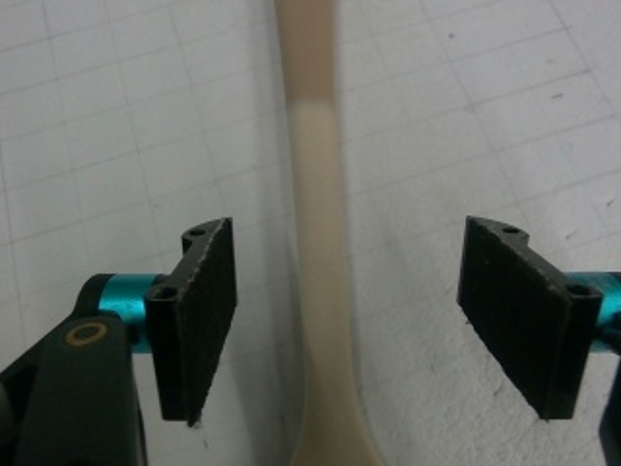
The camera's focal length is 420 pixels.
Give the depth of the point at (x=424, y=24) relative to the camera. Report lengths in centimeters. 16.1 centimeters
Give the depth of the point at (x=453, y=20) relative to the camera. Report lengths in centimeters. 16.1 centimeters
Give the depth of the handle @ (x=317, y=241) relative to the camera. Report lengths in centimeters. 13.8 centimeters
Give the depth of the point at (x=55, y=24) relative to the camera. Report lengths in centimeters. 16.3 centimeters
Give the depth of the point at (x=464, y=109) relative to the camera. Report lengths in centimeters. 15.1 centimeters
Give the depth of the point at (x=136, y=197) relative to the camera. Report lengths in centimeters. 14.3 centimeters
